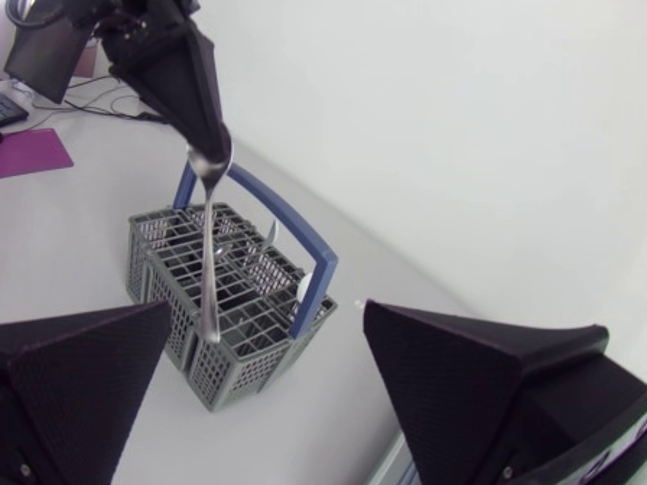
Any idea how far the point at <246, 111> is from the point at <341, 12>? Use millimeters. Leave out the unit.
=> 447
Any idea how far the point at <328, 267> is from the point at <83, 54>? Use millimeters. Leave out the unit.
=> 2295
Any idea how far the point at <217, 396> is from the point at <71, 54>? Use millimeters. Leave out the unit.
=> 923
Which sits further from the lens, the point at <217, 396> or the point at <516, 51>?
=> point at <516, 51>
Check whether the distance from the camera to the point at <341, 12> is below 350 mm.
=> No.
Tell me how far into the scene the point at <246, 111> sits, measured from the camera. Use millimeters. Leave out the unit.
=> 981
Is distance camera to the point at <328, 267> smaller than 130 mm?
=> No.
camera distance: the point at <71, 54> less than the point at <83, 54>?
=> Yes.
